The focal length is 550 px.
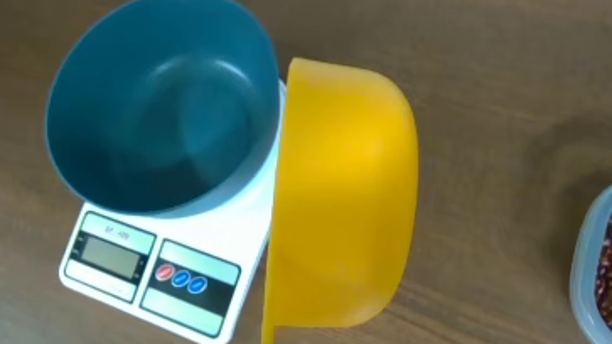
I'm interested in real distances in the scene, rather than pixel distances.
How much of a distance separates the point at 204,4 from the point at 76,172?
150 millimetres

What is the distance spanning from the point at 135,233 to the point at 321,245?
13.88 inches

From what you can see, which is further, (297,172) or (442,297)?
(442,297)

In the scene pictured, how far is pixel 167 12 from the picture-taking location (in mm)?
403

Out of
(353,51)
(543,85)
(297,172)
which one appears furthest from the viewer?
(353,51)

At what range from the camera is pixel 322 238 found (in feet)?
0.32

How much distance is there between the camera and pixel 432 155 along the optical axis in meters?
0.43

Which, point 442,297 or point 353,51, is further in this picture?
point 353,51

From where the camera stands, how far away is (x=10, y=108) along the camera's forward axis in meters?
0.51

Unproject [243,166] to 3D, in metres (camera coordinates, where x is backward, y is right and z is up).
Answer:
(-0.336, -0.039, 0.003)

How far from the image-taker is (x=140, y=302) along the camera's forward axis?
1.334 feet

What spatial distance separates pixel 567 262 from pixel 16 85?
0.51m

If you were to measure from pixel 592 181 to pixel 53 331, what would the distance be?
42.7cm

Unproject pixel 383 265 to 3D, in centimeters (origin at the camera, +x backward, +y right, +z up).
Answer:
(-10.1, 1.4, -1.7)

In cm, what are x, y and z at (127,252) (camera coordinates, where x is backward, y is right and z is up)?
(-41.8, -14.0, -6.3)

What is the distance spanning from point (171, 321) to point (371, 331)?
0.481 ft

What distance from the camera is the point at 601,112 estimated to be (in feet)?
1.37

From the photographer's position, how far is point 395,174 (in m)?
0.10

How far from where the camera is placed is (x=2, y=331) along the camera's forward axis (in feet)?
1.42

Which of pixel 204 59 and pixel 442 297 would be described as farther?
pixel 204 59

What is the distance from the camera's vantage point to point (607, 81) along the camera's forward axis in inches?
16.75

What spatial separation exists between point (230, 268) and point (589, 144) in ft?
0.91

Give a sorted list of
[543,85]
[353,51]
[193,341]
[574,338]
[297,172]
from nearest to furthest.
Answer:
1. [297,172]
2. [574,338]
3. [193,341]
4. [543,85]
5. [353,51]
